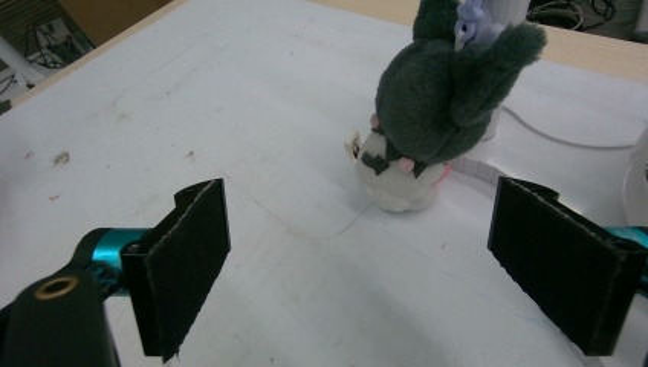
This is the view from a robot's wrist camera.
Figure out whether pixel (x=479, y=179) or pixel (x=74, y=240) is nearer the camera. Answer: That's pixel (x=479, y=179).
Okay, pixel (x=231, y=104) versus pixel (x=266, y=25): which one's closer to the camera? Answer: The nearer one is pixel (x=231, y=104).
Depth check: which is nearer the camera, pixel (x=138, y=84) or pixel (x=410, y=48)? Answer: It's pixel (x=410, y=48).
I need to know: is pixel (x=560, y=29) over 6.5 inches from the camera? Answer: Yes.
